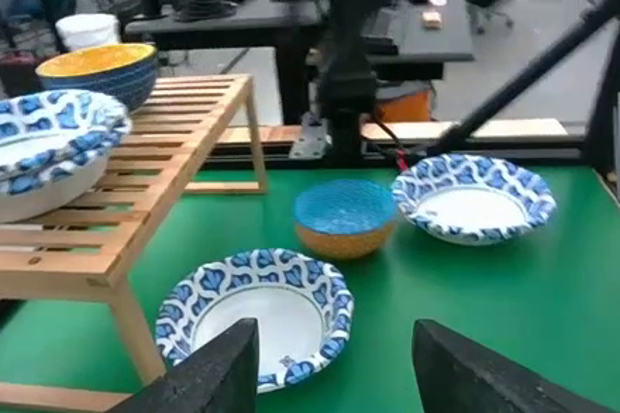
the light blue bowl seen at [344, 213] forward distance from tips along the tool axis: 17.1 inches
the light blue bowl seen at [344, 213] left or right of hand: right
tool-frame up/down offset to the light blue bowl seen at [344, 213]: 3.2 inches down
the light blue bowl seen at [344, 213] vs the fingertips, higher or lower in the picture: higher
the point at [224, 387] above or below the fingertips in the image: below
